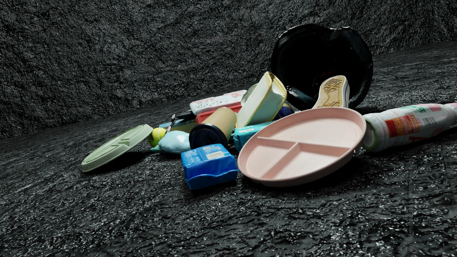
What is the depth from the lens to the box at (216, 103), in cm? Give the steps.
Edge pixels: (190, 108), (246, 90)
Actual span across the line of sight ~ 18.4 cm
Span in the image = sqrt((246 - 190)**2 + (108 - 90)**2) = 59 px
Focal length ~ 330 px
Distance = focal length * actual span / span in the image = 330 * 18.4 / 59 = 102.9 cm
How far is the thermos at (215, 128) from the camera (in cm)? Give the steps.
Edge pixels: (191, 129), (233, 129)
Actual span across the line of sight ~ 9.9 cm
Span in the image = 233 - 191 = 42 px
Distance = focal length * actual span / span in the image = 330 * 9.9 / 42 = 77.8 cm
